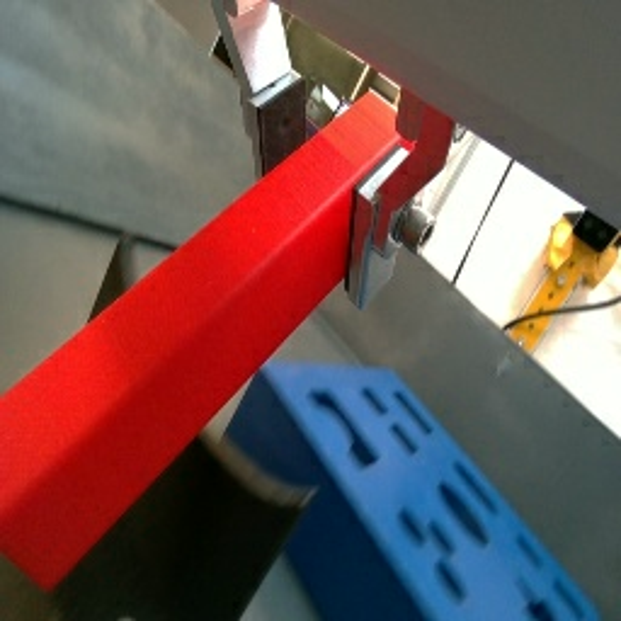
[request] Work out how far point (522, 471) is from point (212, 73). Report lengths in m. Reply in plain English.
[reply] Estimated: 0.543 m.
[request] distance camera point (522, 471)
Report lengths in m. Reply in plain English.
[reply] Roughly 0.461 m from the viewpoint.
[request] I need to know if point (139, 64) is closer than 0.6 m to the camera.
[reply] Yep
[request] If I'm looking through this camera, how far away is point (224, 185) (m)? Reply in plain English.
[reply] Approximately 0.485 m.
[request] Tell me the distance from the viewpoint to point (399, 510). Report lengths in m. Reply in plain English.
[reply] I'd estimate 0.214 m.
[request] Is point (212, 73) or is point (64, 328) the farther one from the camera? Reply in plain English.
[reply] It's point (212, 73).
